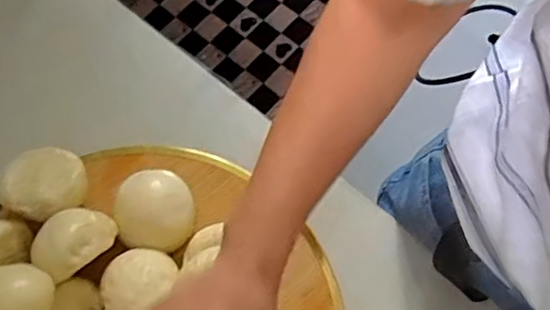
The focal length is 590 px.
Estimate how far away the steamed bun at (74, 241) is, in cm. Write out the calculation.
Edge pixels: (34, 266), (104, 214)
Actual size ≈ 8.1 cm
Size in pixels = √((104 - 34)² + (266 - 214)²) = 87 px
Depth = focal length × actual size / size in pixels = 590 × 8.1 / 87 = 54.9 cm
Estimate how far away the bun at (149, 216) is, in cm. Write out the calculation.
Edge pixels: (161, 169), (161, 251)
Actual size ≈ 8.3 cm
Size in pixels = 251 - 169 = 82 px
Depth = focal length × actual size / size in pixels = 590 × 8.3 / 82 = 59.7 cm
